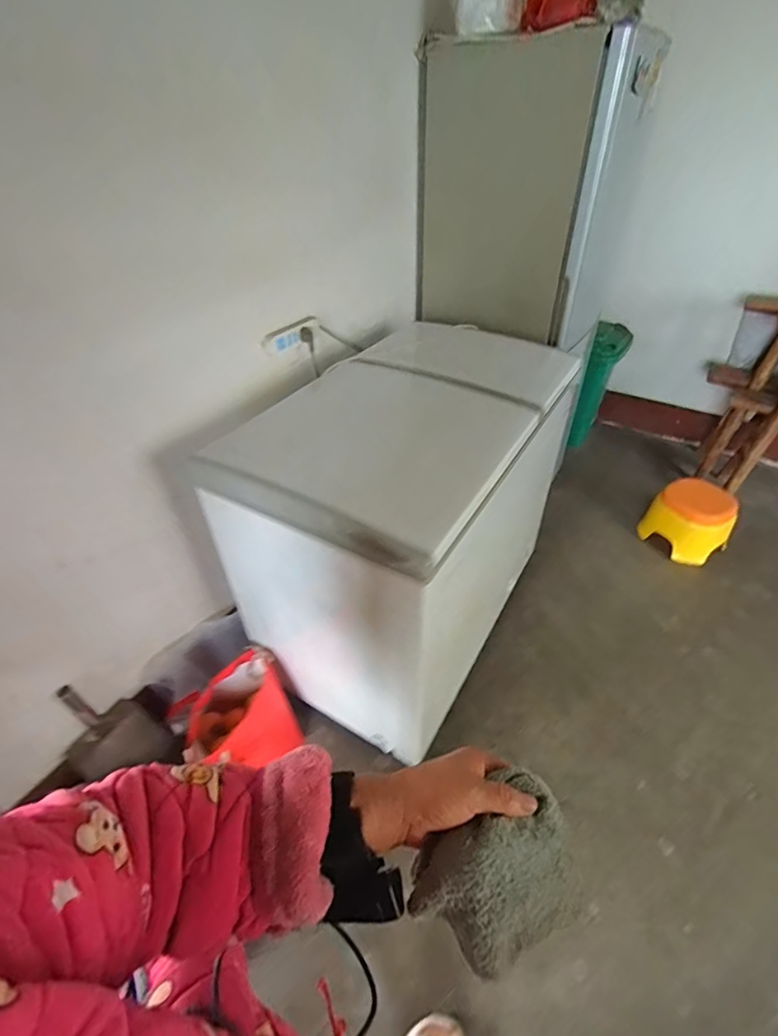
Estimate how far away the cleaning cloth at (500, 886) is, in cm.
34.8
